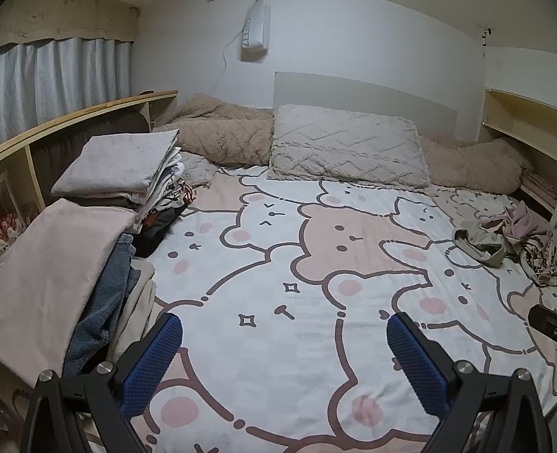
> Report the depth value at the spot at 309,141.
35.2 inches from the camera.
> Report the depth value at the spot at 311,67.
43.6 inches from the camera.
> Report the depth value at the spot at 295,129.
35.9 inches from the camera.
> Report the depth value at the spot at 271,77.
45.4 inches from the camera.
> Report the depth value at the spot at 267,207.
26.9 inches from the camera.
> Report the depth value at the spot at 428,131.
46.5 inches from the camera.
